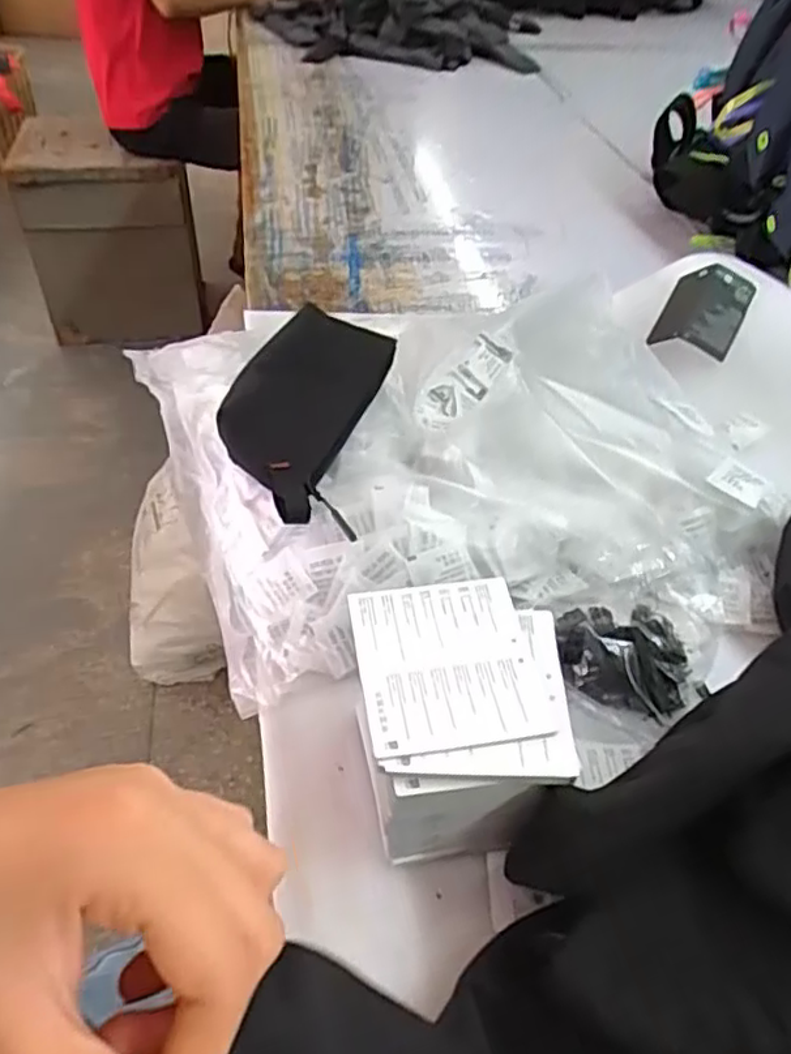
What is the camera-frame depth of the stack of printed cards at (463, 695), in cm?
41.2
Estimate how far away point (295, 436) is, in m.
0.532
